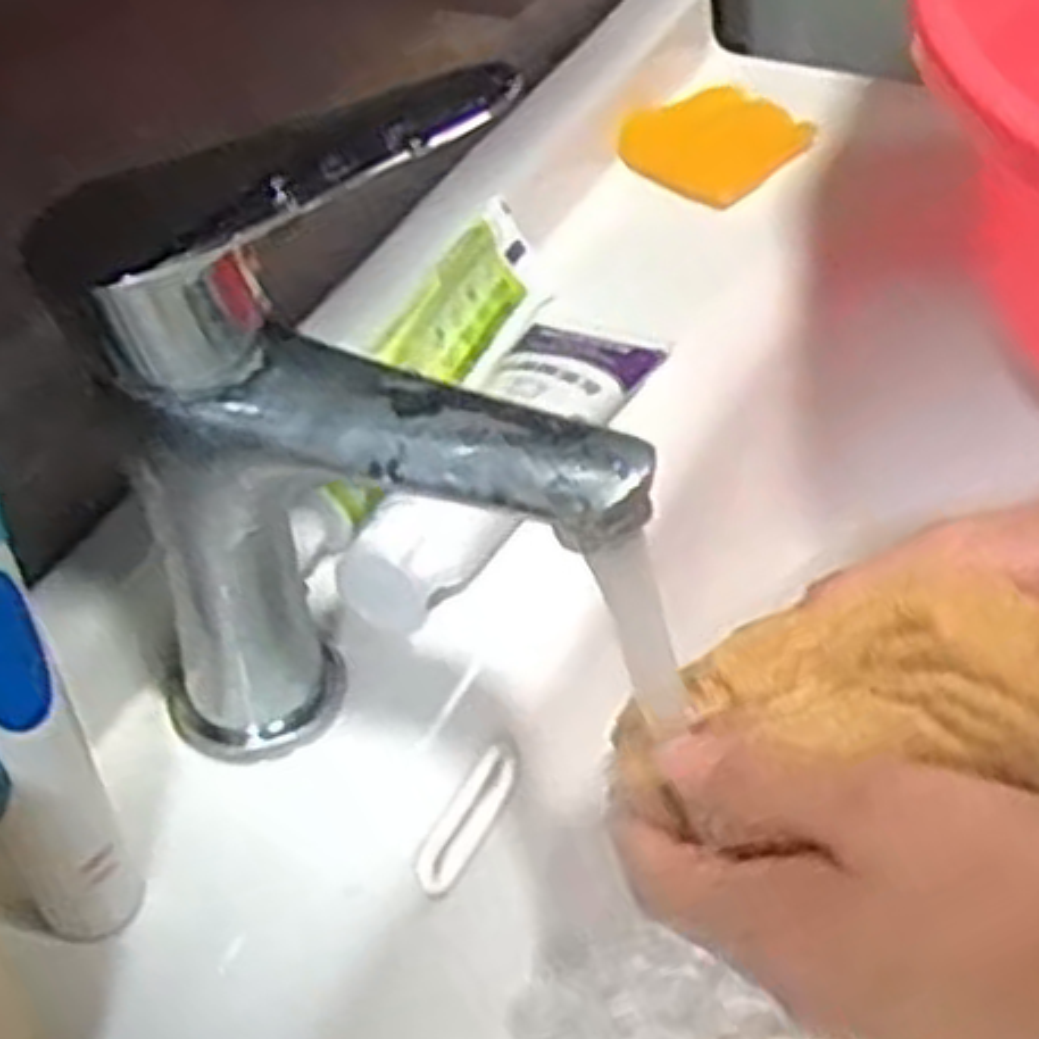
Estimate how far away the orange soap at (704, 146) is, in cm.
67.1
